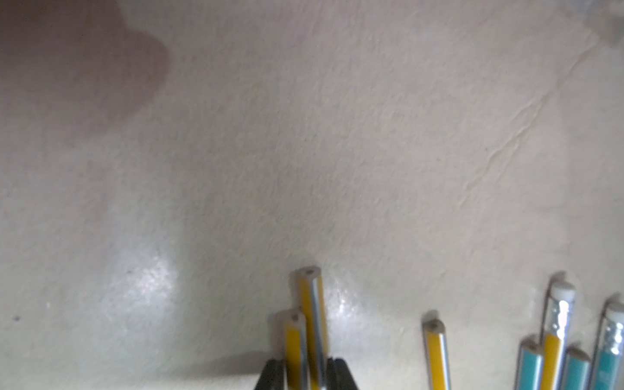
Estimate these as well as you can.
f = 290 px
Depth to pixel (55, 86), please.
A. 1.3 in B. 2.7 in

B

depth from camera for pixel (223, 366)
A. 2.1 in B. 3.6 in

B

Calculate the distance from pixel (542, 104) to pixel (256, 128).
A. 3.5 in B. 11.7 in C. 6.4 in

A

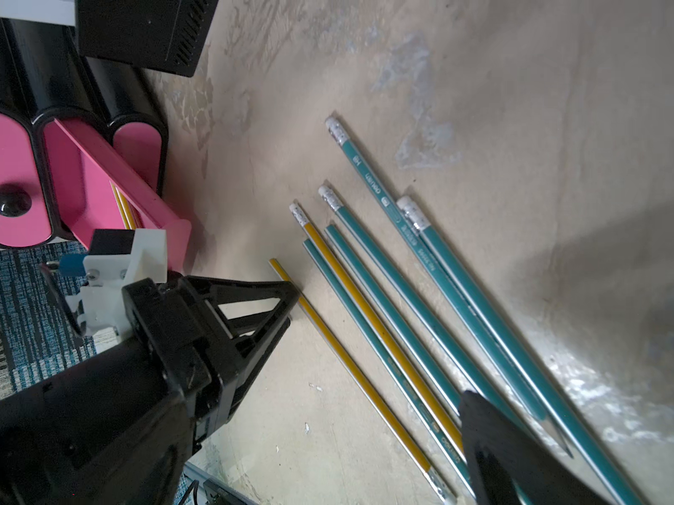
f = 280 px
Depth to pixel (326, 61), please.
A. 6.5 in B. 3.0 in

A

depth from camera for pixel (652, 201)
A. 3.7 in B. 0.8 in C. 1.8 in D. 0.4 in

A

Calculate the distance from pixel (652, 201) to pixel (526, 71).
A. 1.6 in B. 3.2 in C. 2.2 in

C

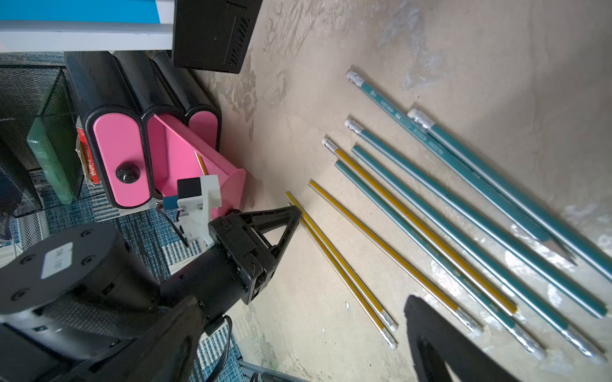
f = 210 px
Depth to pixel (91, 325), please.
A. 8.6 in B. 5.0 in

B

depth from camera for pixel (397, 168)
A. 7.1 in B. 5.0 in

A

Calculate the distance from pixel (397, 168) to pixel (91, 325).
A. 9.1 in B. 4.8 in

A

